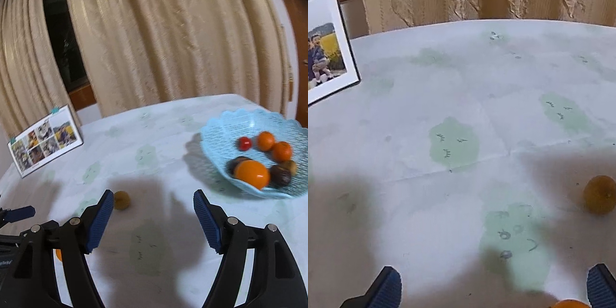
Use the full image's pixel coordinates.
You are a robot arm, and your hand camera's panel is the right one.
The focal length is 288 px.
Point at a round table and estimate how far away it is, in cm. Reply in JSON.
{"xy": [450, 94], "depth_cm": 29.9}
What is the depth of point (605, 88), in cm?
33.1
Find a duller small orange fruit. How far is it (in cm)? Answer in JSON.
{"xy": [601, 195], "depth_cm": 19.3}
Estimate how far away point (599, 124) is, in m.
0.277
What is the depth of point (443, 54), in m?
0.367
